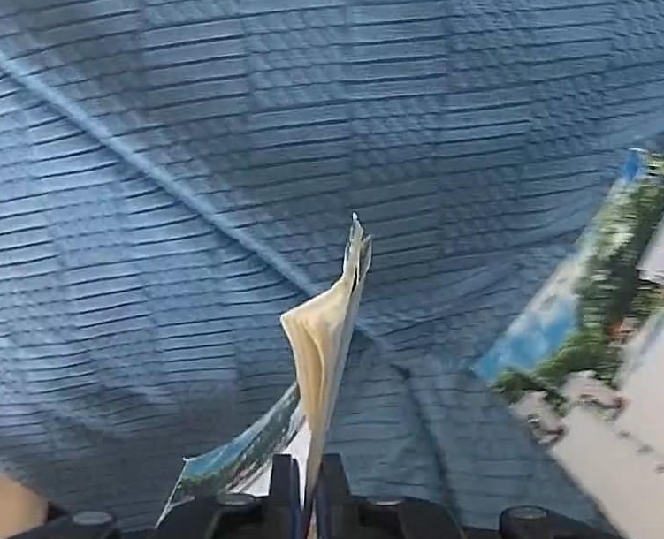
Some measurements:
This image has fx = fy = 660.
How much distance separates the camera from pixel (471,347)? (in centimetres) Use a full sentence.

Pixel (471,347) appears at a camera distance of 42 centimetres.

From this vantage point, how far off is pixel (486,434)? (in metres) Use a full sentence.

Measured from the camera, pixel (486,434) is 0.38 metres away.

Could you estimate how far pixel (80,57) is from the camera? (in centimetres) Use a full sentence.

Along the camera's viewing axis, pixel (80,57) is 35 centimetres out.

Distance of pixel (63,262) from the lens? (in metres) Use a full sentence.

The distance between the lens and pixel (63,262) is 0.45 metres.

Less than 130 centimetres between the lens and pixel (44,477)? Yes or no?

Yes.

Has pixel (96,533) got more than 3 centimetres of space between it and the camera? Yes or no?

Yes.

